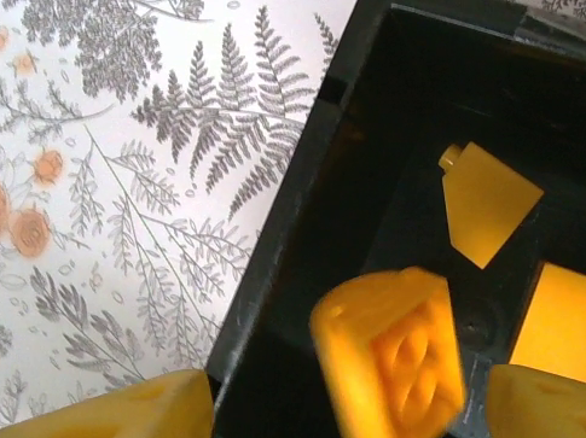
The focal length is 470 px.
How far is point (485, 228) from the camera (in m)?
0.15
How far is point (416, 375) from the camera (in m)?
0.13
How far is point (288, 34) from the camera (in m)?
0.22
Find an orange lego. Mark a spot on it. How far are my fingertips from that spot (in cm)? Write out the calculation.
Where the fingertips would meet: at (349, 389), depth: about 9.3 cm
Orange lego: at (383, 327), depth: about 13.1 cm
Ahead = object depth - fingertip depth = 13.1 - 9.3 = 3.8 cm
Right of the fingertips: about 1.0 cm
Down from the fingertips: about -0.3 cm
Straight-line distance = sqrt(ahead^2 + right^2 + down^2) = sqrt(3.8^2 + 1.0^2 + (-0.3)^2) = 3.9 cm
